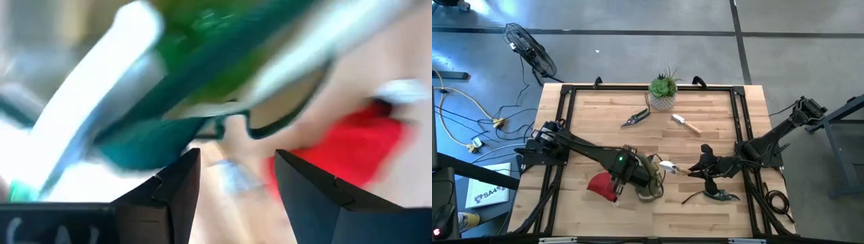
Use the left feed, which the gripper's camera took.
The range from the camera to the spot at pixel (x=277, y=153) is 102 millimetres.
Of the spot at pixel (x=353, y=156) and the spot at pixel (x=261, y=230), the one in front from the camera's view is the spot at pixel (x=353, y=156).
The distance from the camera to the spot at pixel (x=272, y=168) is 252 millimetres.
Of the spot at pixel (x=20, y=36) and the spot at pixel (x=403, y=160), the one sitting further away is the spot at pixel (x=20, y=36).
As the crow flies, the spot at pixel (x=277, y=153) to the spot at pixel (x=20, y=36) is 318 millimetres.
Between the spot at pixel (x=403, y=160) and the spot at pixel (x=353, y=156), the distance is 75 millimetres.
